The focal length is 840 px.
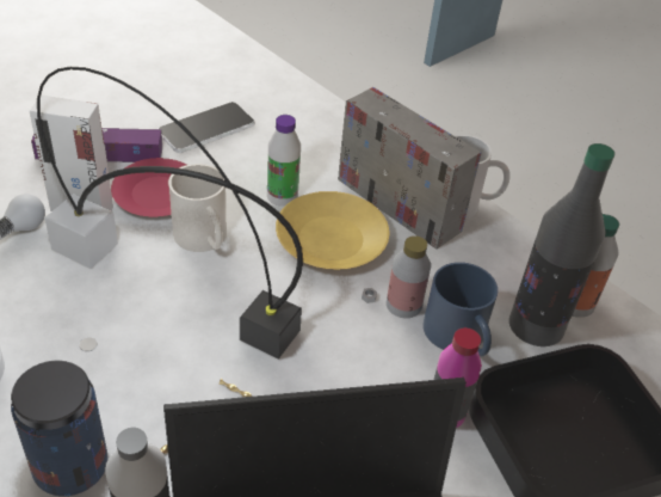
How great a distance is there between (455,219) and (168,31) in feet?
2.474

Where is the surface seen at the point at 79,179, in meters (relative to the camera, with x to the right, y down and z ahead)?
(-0.362, -0.099, 1.200)

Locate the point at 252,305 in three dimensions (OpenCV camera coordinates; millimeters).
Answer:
(-102, 74, 1098)

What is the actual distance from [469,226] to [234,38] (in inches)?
25.70

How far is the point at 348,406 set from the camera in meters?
0.846

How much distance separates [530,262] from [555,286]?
44 mm

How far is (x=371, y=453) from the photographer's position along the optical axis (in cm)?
89.9

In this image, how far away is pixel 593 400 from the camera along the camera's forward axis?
42.85 inches

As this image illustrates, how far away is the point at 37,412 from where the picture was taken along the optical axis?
0.845m

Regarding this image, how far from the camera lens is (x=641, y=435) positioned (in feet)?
3.466

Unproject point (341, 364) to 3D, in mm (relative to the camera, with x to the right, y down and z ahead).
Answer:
(14, 151, 1102)

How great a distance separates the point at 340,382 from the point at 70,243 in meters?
0.428

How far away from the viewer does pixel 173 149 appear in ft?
4.565

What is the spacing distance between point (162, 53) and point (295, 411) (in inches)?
38.56

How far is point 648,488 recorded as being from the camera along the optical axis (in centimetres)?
97.3

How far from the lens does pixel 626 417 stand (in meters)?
1.074

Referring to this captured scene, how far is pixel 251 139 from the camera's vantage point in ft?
4.697
